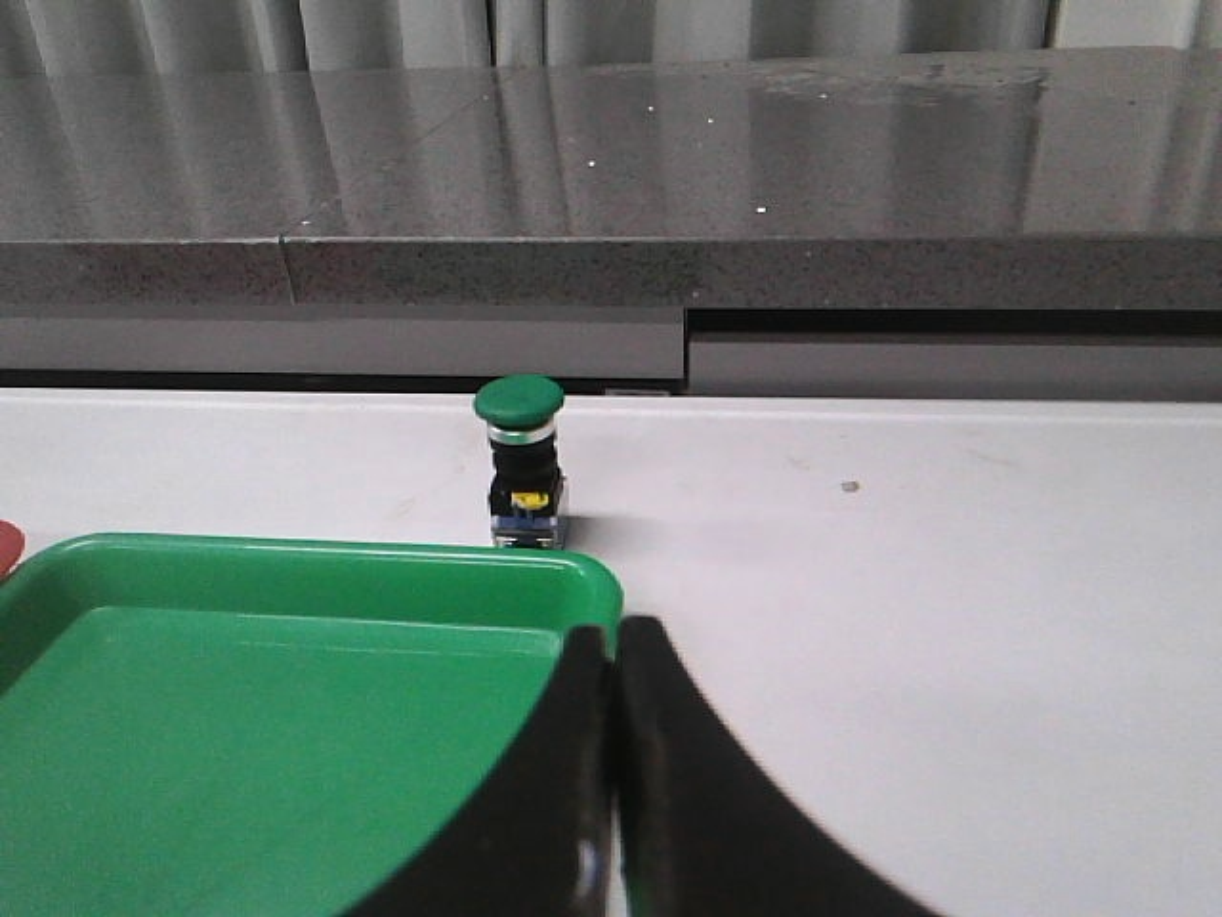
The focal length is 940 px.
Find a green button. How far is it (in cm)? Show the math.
Pixel: (516, 402)
Edges: (474, 402), (562, 402)
Size in pixels = 562 - 474 = 88 px
Real size ≈ 3.7 cm
Depth = focal length * real size / size in pixels = 940 * 3.7 / 88 = 39.5 cm
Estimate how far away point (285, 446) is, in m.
0.526
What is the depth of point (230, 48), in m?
1.039
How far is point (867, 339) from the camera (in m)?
0.529
